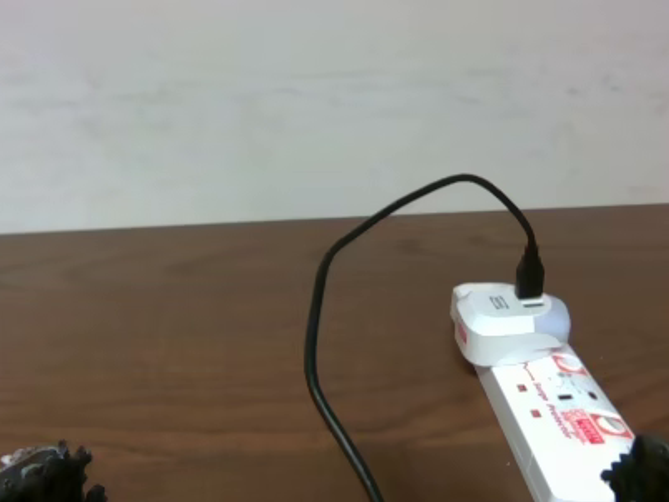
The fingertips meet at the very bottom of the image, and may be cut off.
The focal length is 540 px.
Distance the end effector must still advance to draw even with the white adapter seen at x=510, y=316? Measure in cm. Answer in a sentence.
Along the gripper's pointing direction, the white adapter seen at x=510, y=316 lies ahead of the fingertips by 22.6 cm.
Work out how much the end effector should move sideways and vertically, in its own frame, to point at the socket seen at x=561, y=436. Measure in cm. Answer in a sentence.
The sideways and vertical offset from the gripper's axis to the socket seen at x=561, y=436 is 12.2 cm right and 12.1 cm down.
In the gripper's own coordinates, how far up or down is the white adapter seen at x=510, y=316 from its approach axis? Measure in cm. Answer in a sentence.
The TCP, moving up or down in the gripper's own frame to center on the white adapter seen at x=510, y=316, needs to go 7.8 cm down.
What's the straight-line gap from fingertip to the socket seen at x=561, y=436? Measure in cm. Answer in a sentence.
The distance from the fingertips to the socket seen at x=561, y=436 is 23.9 cm.
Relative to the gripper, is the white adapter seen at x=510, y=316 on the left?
No.
